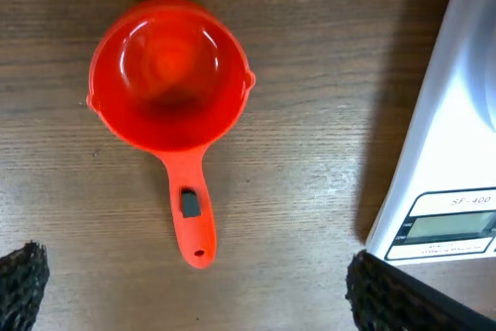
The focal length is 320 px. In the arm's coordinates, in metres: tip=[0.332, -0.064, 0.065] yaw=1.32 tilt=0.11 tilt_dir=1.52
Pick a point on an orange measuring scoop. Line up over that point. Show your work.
Orange measuring scoop: at (173, 78)
Spot straight below the gripper: (187, 164)
Error right in the image ≈ -0.004 m
Error up in the image ≈ 0.040 m
Image right, in the arm's axes = (cos(yaw), sin(yaw)) = (cos(1.32), sin(1.32)) = (0.248, 0.969)
Image up, in the arm's axes = (-sin(yaw), cos(yaw)) = (-0.969, 0.248)
Move = error right × image right + error up × image up = -0.004 × (0.248, 0.969) + 0.040 × (-0.969, 0.248) = (-0.040, 0.006) m
Goal = tip + move = (0.332, -0.064) + (-0.040, 0.006) = (0.292, -0.058) m
Distance to move = √((-0.040)² + 0.006²) = 0.040 m
Lined up already (within 0.02 m)? 0.040 ≥ 0.02, so no
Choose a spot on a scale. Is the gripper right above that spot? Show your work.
Scale: at (447, 218)
Spot straight below the gripper: (187, 164)
Error right in the image ≈ 0.145 m
Error up in the image ≈ -0.036 m
Image right, in the arm's axes = (cos(yaw), sin(yaw)) = (cos(1.32), sin(1.32)) = (0.248, 0.969)
Image up, in the arm's axes = (-sin(yaw), cos(yaw)) = (-0.969, 0.248)
Move = error right × image right + error up × image up = 0.145 × (0.248, 0.969) + (-0.036) × (-0.969, 0.248) = (0.071, 0.132) m
Goal = tip + move = (0.332, -0.064) + (0.071, 0.132) = (0.403, 0.068) m
Distance to move = √(0.071² + 0.132²) = 0.150 m
Lined up (within 0.02 m)? 0.150 ≥ 0.02, so no
